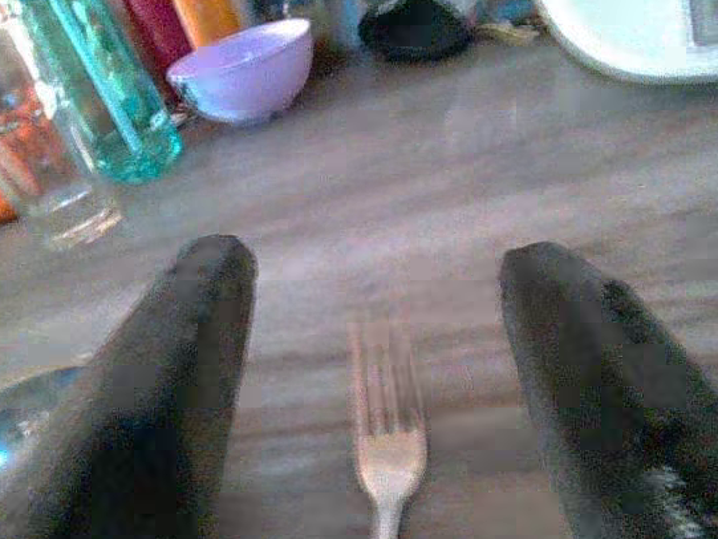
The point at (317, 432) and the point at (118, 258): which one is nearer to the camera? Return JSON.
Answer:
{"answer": "point at (317, 432)"}
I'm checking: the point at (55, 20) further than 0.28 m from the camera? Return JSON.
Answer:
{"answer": true}
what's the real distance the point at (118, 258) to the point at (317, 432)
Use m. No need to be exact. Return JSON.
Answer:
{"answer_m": 0.22}
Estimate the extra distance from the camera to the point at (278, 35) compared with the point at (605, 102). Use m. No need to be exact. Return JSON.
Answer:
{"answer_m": 0.19}
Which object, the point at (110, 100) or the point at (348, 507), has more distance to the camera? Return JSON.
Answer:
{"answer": "point at (110, 100)"}
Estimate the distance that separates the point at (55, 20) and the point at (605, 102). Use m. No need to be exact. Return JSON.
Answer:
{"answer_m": 0.37}
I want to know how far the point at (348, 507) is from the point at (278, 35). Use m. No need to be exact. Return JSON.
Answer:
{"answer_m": 0.47}
